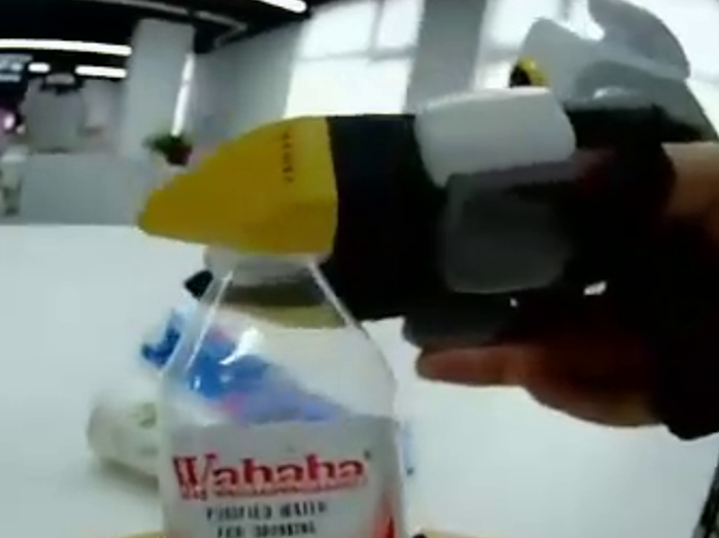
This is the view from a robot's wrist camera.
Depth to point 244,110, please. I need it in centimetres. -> 507.1 centimetres.
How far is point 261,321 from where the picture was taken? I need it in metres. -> 0.096 metres.
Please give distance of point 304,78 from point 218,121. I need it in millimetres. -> 1596 millimetres.
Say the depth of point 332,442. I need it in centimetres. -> 8.2 centimetres.
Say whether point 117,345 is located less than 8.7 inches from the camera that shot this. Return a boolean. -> False
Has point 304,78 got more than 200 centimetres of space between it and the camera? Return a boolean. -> True
